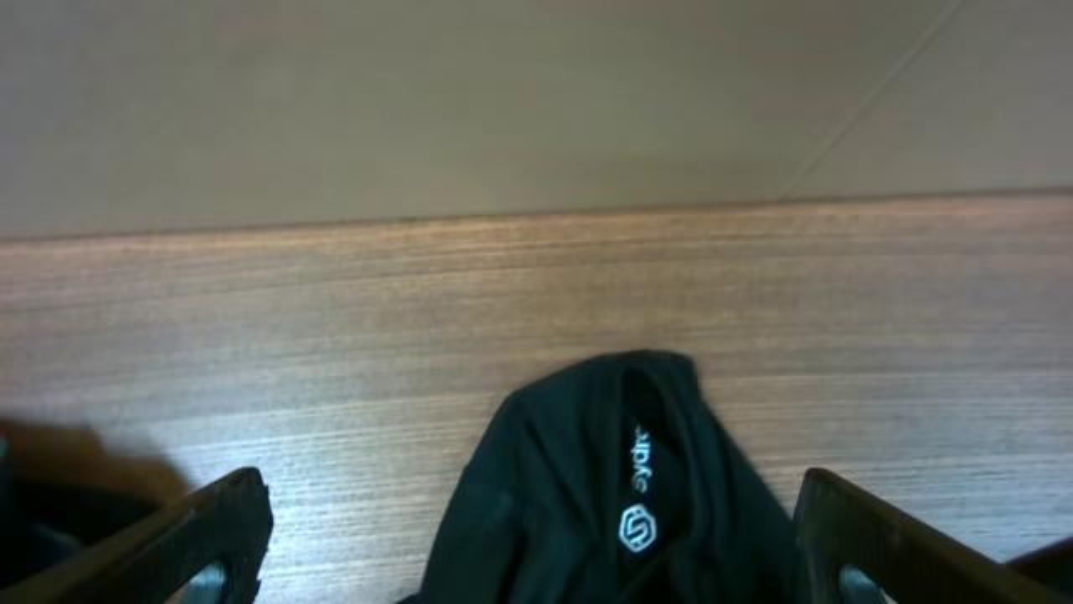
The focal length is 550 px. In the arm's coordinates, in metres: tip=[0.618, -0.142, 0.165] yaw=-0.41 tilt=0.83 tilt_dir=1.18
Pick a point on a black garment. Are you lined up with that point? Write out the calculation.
Black garment: at (612, 509)
Spot straight below the gripper: (542, 508)
Gap right in the image: about 0.032 m
Gap up in the image: about 0.000 m
Image right, in the arm's axes = (cos(yaw), sin(yaw)) = (cos(-0.41), sin(-0.41)) = (0.917, -0.399)
Image up, in the arm's axes = (-sin(yaw), cos(yaw)) = (0.399, 0.917)
Move = gap right * image right + gap up * image up = 0.032 * (0.917, -0.399) + 0.000 * (0.399, 0.917) = (0.029, -0.013) m
New position = tip + move = (0.618, -0.142) + (0.029, -0.013) = (0.647, -0.155) m
Distance to move = sqrt(0.029^2 + (-0.013)^2) = 0.032 m
Lined up (within 0.02 m)? 0.032 >= 0.02, so no
